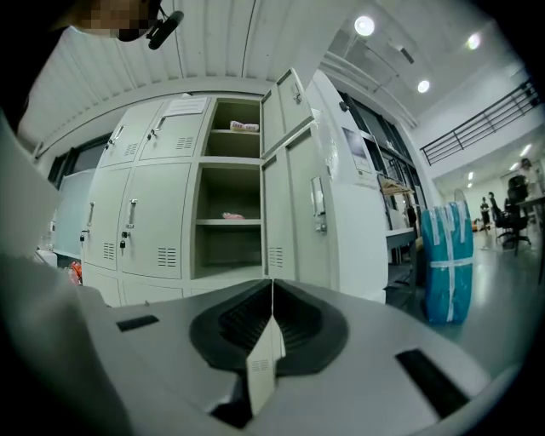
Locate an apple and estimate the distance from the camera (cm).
I can't see the apple here.
Estimate the camera's range to point (322,160). A rough figure will do.
I'd estimate 28cm.
